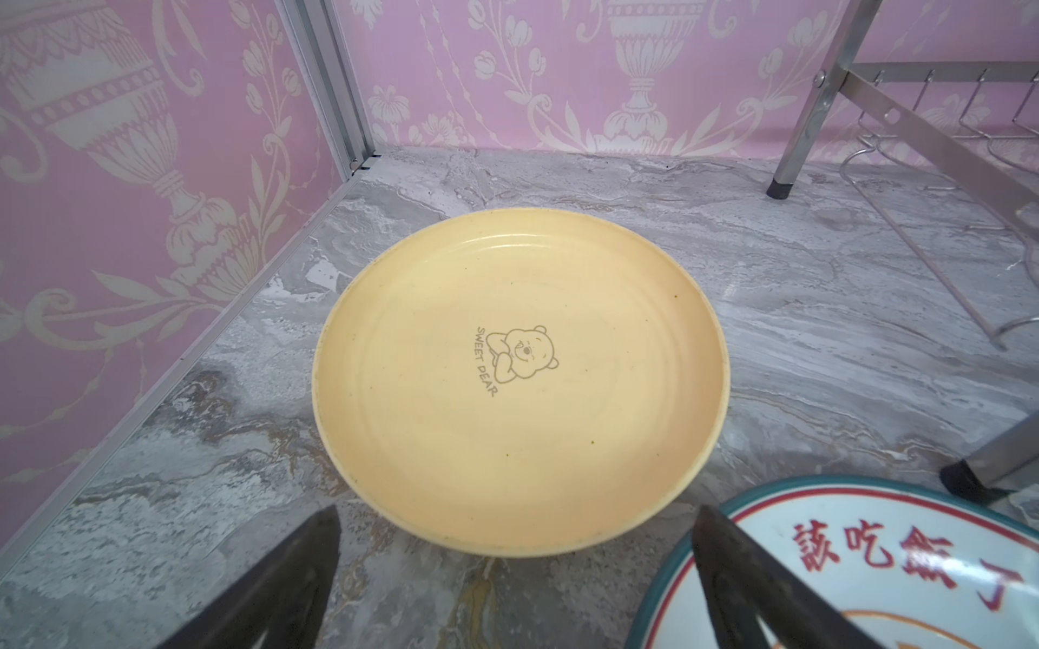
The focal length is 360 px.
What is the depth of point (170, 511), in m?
0.160
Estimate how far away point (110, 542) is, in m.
0.152
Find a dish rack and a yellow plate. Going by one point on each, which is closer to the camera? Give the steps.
Dish rack: at (860, 86), depth ≈ 23.6 cm
Yellow plate: at (521, 361), depth ≈ 20.0 cm
Comparison: 20.0 < 23.6
Answer: yellow plate
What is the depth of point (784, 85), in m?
0.342
